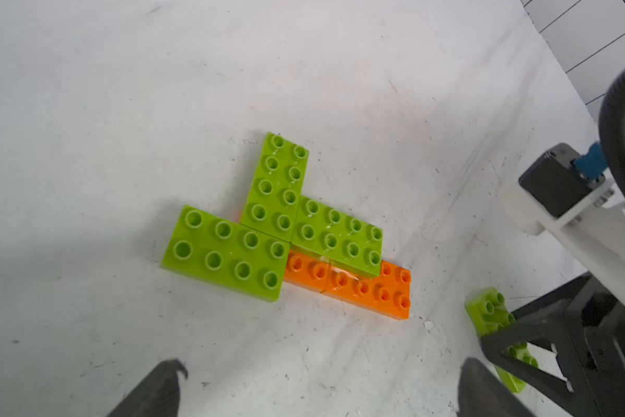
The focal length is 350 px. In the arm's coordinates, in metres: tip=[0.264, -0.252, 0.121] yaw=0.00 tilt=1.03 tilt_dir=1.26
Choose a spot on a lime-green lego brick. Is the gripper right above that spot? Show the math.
Lime-green lego brick: pixel (216, 252)
Where the gripper would land: (206, 372)
Error right in the image ≈ -0.007 m, after correcting for the viewing angle (in raw pixels, the point is right of the landing spot)
Error up in the image ≈ 0.051 m
Image right, in the arm's axes = (cos(yaw), sin(yaw)) = (cos(0.00), sin(0.00)) = (1.000, 0.000)
Image up, in the arm's axes = (-sin(yaw), cos(yaw)) = (0.000, 1.000)
Move = error right × image right + error up × image up = -0.007 × (1.000, 0.000) + 0.051 × (0.000, 1.000) = (-0.007, 0.051) m
Target = tip + move = (0.264, -0.252) + (-0.007, 0.051) = (0.257, -0.201) m
Length of the move = √((-0.007)² + 0.051²) = 0.051 m
Lined up (within 0.02 m)? 0.051 ≥ 0.02, so no
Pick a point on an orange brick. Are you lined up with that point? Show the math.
Orange brick: pixel (380, 293)
Where the gripper would land: (206, 372)
Error right in the image ≈ 0.101 m
Error up in the image ≈ 0.042 m
Image right, in the arm's axes = (cos(yaw), sin(yaw)) = (cos(0.00), sin(0.00)) = (1.000, 0.000)
Image up, in the arm's axes = (-sin(yaw), cos(yaw)) = (0.000, 1.000)
Move = error right × image right + error up × image up = 0.101 × (1.000, 0.000) + 0.042 × (0.000, 1.000) = (0.101, 0.042) m
Target = tip + move = (0.264, -0.252) + (0.101, 0.042) = (0.365, -0.210) m
Length of the move = √(0.101² + 0.042²) = 0.109 m
Lined up (within 0.02 m)? 0.109 ≥ 0.02, so no
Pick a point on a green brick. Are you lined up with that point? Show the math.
Green brick: pixel (335, 236)
Where the gripper would land: (206, 372)
Error right in the image ≈ 0.065 m
Error up in the image ≈ 0.069 m
Image right, in the arm's axes = (cos(yaw), sin(yaw)) = (cos(0.00), sin(0.00)) = (1.000, 0.000)
Image up, in the arm's axes = (-sin(yaw), cos(yaw)) = (0.000, 1.000)
Move = error right × image right + error up × image up = 0.065 × (1.000, 0.000) + 0.069 × (0.000, 1.000) = (0.065, 0.069) m
Target = tip + move = (0.264, -0.252) + (0.065, 0.069) = (0.329, -0.183) m
Length of the move = √(0.065² + 0.069²) = 0.095 m
Lined up (within 0.02 m)? 0.095 ≥ 0.02, so no
